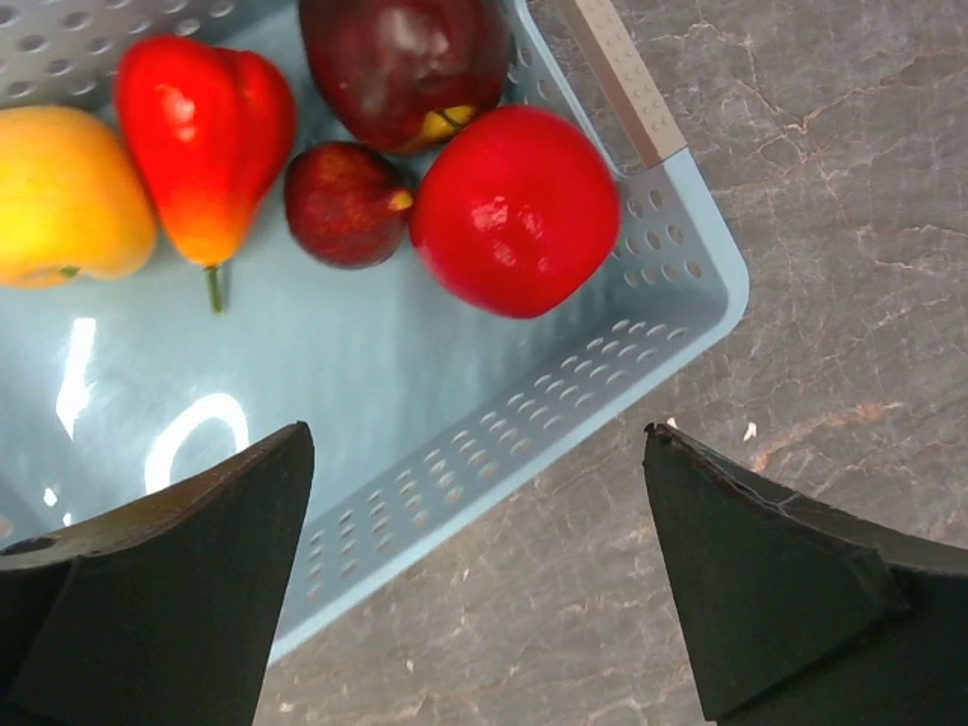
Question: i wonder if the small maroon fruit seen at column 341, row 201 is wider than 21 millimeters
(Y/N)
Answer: Y

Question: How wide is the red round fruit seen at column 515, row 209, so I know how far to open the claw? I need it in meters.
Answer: 0.075 meters wide.

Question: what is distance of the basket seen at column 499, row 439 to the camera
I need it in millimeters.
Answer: Its depth is about 226 millimeters.

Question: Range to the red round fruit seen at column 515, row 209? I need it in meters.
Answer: Around 0.200 meters.

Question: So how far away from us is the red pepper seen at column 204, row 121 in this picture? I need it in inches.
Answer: The camera is 7.6 inches from the red pepper seen at column 204, row 121.

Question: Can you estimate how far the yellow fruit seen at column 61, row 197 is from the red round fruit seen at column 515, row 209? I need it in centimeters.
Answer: ~14.6 centimeters

